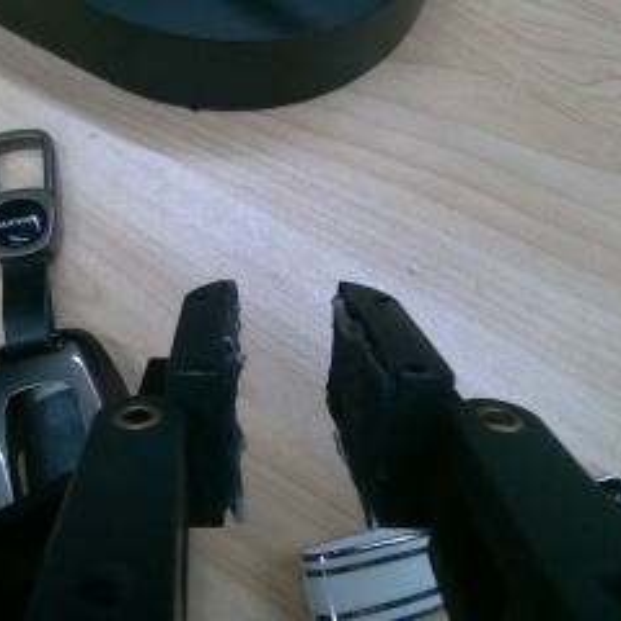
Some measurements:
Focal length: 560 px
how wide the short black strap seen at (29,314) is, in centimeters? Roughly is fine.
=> roughly 1cm
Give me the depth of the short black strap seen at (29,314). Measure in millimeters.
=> roughly 142mm
